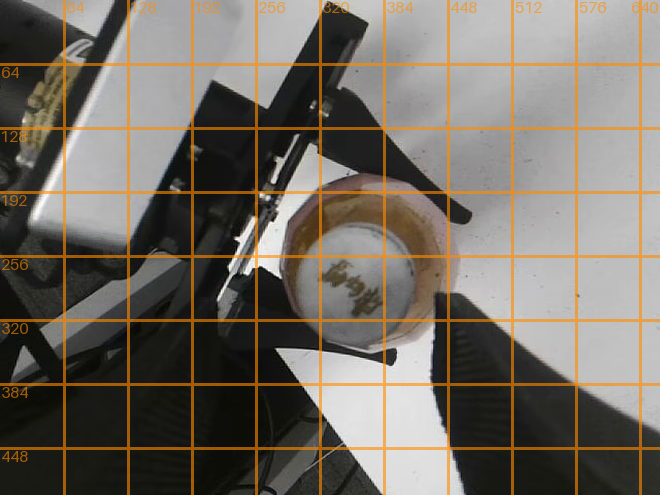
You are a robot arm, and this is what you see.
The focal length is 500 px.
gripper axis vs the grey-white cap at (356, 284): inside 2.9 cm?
yes
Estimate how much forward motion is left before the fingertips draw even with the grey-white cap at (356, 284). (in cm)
The remaining forward travel before the fingers are even with the grey-white cap at (356, 284) is 0.7 cm.
